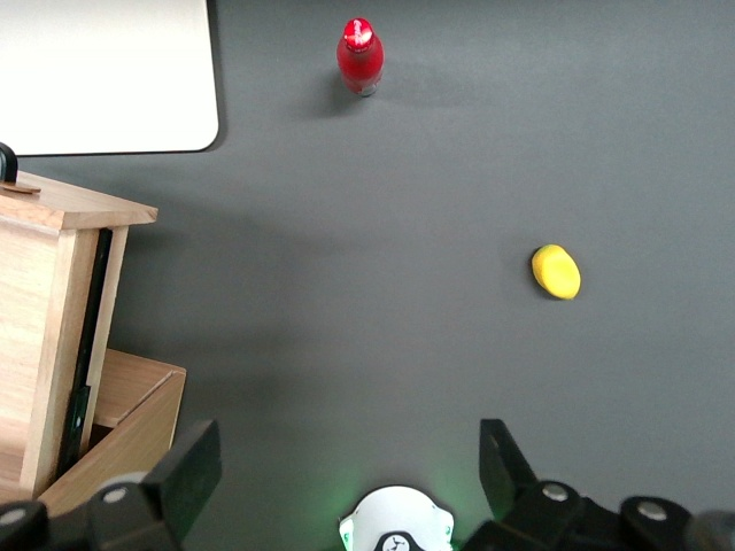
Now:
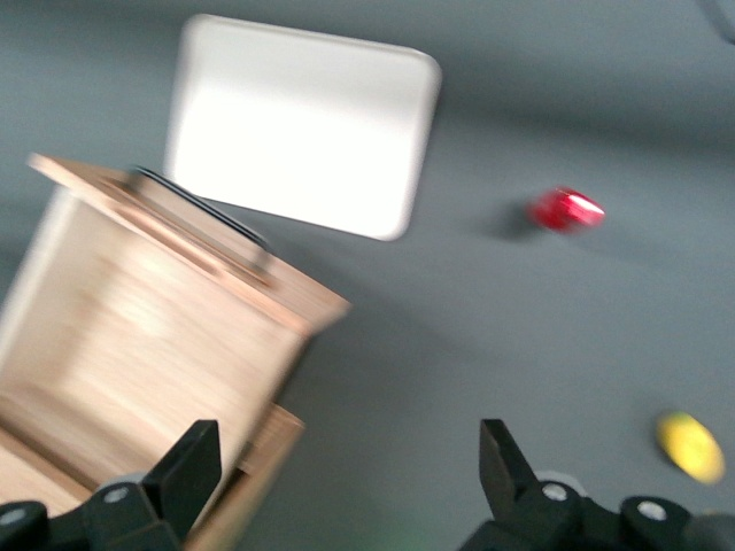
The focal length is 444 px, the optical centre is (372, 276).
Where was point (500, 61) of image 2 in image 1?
out of view
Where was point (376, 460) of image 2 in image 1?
[272, 384]
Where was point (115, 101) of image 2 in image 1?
out of view
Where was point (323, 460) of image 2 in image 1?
[219, 402]
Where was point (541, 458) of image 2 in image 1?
[429, 329]
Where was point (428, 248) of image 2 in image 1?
[253, 147]
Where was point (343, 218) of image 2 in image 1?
[154, 139]
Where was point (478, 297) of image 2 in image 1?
[319, 185]
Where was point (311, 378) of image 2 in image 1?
[178, 321]
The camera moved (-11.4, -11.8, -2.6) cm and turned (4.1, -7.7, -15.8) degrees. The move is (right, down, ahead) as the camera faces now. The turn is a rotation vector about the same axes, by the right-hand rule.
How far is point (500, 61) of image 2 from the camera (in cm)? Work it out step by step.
In image 1: out of view, so can't triangulate
Depth by eye ≈ 60.5 cm
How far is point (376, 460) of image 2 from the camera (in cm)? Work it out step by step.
In image 1: (272, 384)
Lens distortion: small
Without the rotation = (272, 384) rotated by (-4.1, 7.7, 15.8) degrees = (302, 392)
Parallax in x = 302 - 376 = -74 px
Pixels from centre = 302 - 372 = -70 px
Depth = (focal length * move right - pixels from centre * move ahead) / parallax = (444 * (-11.4) - (-70) * (-2.6)) / (-74) = (-5061.6 - 182) / (-74) = -5243.6 / (-74) = 70.9 cm
